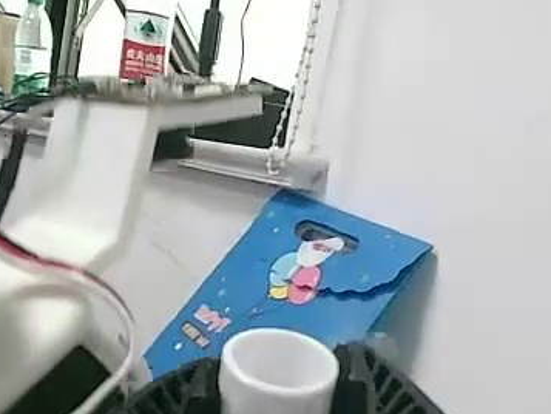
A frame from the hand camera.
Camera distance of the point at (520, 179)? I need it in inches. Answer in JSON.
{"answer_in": 19.4}
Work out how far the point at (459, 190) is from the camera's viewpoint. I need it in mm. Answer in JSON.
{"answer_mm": 530}
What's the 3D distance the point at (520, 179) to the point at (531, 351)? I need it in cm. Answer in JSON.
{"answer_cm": 12.1}
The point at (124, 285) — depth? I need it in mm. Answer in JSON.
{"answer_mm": 895}
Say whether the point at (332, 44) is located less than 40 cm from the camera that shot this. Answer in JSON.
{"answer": false}
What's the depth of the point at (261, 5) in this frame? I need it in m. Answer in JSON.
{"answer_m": 0.978}
